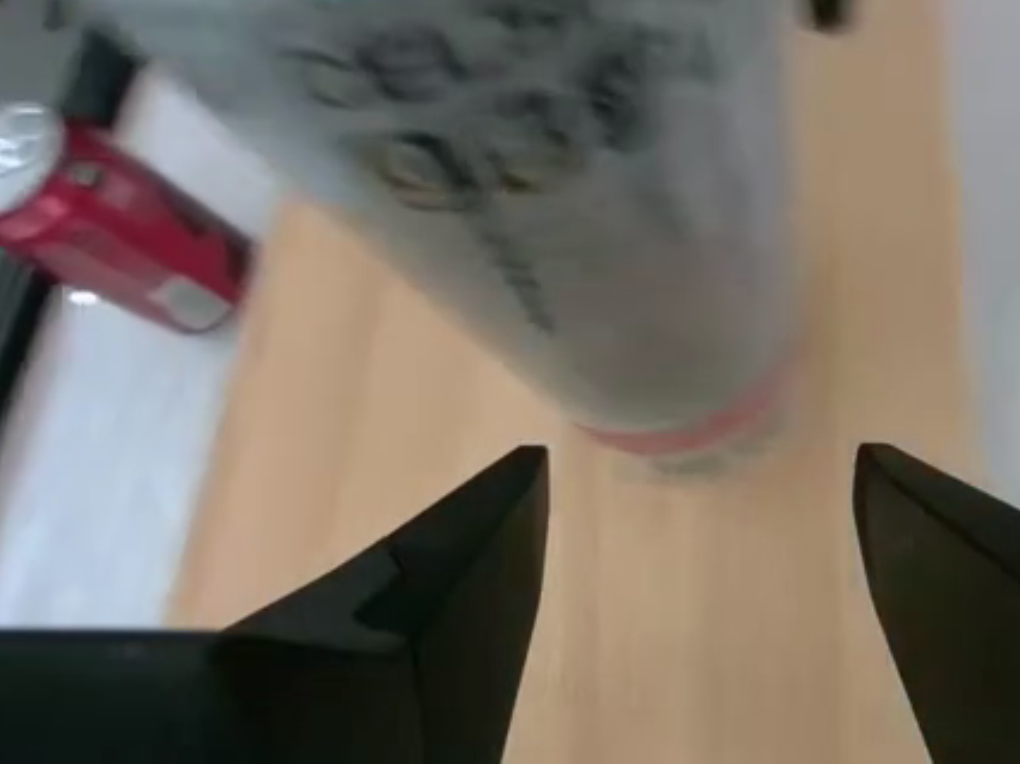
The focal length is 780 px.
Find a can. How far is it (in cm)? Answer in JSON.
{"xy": [56, 197], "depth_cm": 30.5}
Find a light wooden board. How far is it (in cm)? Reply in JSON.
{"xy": [709, 657], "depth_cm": 15.7}
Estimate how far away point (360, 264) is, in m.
0.215
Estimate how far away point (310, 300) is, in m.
0.214
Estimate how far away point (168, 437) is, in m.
0.389
